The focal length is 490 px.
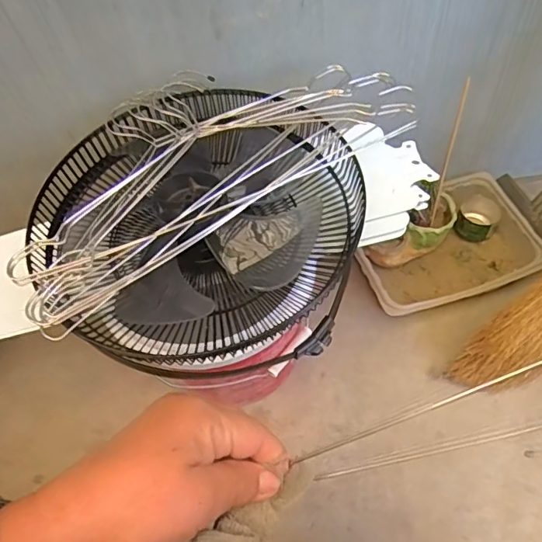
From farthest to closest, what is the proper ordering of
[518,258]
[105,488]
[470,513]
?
[518,258] → [470,513] → [105,488]

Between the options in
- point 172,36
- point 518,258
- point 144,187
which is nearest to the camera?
point 144,187

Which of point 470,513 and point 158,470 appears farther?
point 470,513

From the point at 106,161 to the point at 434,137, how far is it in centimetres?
49.9

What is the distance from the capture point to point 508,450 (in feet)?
2.21

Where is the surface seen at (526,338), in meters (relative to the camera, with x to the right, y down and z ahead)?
(0.342, 0.090, 0.658)

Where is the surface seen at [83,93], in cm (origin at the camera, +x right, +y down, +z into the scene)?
(-23.3, -22.1, 61.1)

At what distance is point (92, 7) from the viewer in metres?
0.54

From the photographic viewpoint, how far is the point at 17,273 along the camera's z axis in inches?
18.55

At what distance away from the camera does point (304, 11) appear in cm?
58.2

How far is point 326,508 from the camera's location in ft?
2.17

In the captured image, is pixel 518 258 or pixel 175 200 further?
pixel 518 258

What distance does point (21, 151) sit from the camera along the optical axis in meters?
0.65

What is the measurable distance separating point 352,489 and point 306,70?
1.855 ft

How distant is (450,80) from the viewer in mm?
717

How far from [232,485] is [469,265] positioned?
70.0cm

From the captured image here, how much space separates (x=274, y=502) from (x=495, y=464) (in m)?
0.50

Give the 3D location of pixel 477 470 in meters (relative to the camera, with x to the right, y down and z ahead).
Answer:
(0.280, 0.270, 0.666)

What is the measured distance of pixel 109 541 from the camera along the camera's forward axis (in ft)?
0.73

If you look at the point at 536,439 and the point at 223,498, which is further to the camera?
the point at 536,439

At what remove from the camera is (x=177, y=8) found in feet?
1.81

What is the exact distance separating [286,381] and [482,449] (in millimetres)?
288

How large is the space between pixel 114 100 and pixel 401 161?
371mm
